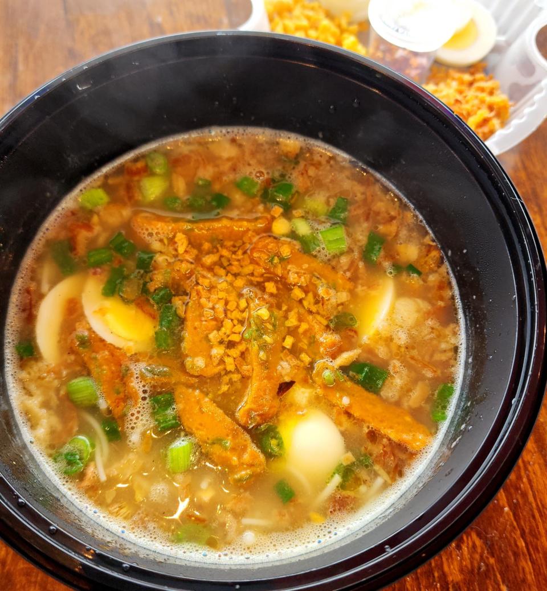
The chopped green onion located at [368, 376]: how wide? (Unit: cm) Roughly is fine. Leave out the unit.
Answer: 1
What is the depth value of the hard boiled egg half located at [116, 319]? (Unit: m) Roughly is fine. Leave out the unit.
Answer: 0.29
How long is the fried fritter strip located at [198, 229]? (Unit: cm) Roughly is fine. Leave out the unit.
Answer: 6
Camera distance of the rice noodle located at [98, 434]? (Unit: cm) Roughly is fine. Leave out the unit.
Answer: 28
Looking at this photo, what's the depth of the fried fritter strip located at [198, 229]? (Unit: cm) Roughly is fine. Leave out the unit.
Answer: 31
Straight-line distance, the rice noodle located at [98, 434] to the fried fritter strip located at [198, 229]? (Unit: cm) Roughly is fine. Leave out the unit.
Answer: 9
